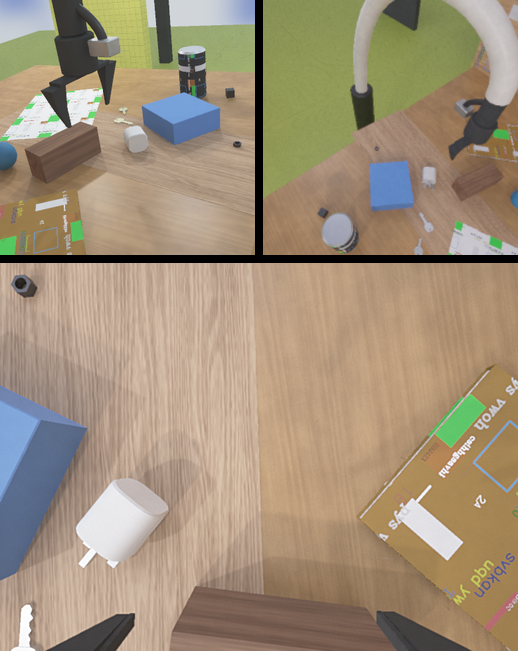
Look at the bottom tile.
What distance separates the key at (26, 631) from the camera? Answer in inches. Number only.
Answer: 8.2
Where along the depth axis is the plug at (121, 521), counting from the camera? Answer in inches. Number only.
Answer: 6.8
depth from camera for the nut at (21, 282)
Answer in inches. Number only.
Answer: 8.3
Need depth of the surface at (328, 331) from the camera. Answer in inches. Number only.
Answer: 8.3
Tell me the distance between the camera and the surface at (164, 620). Answer in inches. Number only.
Answer: 8.3
How far away from the viewer does the surface at (344, 558) sit? Answer in inches. Number only.
Answer: 8.3
Estimate the real-world distance between the key at (26, 631) and the plug at (121, 521). Answer in inches. Number only.
Answer: 5.1
